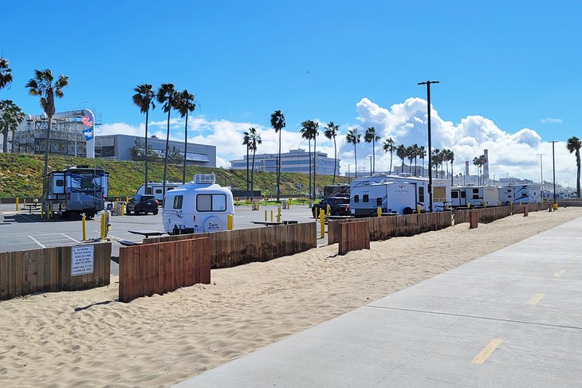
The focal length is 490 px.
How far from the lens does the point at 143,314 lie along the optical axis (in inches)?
324

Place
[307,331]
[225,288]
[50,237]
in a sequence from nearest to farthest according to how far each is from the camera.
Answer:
[307,331] < [225,288] < [50,237]

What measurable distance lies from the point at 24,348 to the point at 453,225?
25.6m

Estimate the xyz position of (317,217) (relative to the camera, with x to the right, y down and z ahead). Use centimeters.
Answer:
(177, 158, 3275)

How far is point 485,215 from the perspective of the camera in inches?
1345

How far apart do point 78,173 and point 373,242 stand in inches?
804

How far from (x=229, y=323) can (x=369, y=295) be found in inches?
112

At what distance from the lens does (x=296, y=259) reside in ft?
49.1

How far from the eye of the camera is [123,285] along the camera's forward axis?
8836 mm

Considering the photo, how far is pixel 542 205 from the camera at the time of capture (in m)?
55.3

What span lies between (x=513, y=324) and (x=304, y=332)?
287 cm

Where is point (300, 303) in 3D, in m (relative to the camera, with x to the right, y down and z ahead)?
(0.18, 1.94, 8.73)

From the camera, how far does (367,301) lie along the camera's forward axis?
8.54m

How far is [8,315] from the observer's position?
765cm

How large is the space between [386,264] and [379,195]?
17.9m

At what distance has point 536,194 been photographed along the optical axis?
61250mm

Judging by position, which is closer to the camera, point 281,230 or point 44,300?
point 44,300

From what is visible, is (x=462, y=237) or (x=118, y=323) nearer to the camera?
(x=118, y=323)

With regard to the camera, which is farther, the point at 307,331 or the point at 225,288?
the point at 225,288

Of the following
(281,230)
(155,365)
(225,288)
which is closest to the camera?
(155,365)

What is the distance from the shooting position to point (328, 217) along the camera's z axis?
29312mm

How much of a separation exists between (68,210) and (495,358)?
30.9 m

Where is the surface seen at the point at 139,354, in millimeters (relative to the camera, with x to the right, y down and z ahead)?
(-1866, 1989, 6105)
